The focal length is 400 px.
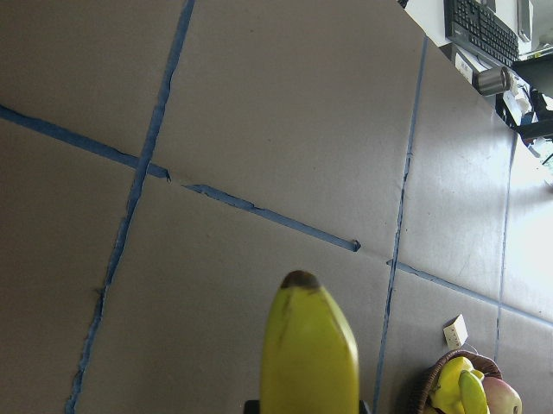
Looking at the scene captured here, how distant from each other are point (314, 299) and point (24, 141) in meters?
0.266

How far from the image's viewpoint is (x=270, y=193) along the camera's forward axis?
44.2 cm

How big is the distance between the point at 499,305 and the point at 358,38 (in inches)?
24.68

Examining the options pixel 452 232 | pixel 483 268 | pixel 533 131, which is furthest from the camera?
pixel 533 131

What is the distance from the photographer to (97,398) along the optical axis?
0.316m

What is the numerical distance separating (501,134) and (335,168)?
1.873ft

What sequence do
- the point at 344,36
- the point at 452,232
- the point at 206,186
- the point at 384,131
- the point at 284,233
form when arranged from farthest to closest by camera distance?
the point at 452,232, the point at 384,131, the point at 344,36, the point at 284,233, the point at 206,186

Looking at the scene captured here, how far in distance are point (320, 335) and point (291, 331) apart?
10 millimetres

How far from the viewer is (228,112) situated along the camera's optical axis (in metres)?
0.411

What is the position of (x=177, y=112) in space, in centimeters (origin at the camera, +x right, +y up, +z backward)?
(-9.2, 9.0, -37.3)

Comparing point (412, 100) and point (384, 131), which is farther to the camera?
point (412, 100)

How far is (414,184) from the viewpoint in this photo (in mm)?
637

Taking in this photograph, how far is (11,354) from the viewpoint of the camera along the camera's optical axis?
11.04 inches

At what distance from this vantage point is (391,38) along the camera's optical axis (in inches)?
24.21

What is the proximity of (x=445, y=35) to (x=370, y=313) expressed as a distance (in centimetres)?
70.8

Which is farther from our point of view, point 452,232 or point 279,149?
point 452,232

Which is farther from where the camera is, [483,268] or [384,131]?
[483,268]

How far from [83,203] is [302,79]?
291 millimetres

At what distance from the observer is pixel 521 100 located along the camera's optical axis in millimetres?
1050

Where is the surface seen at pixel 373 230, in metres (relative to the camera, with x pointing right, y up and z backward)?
(0.135, -0.030, -0.562)

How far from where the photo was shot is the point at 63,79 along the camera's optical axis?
0.311 metres

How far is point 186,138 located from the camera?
378 millimetres

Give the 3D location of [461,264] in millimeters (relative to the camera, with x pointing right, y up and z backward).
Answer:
(336, -100, -731)
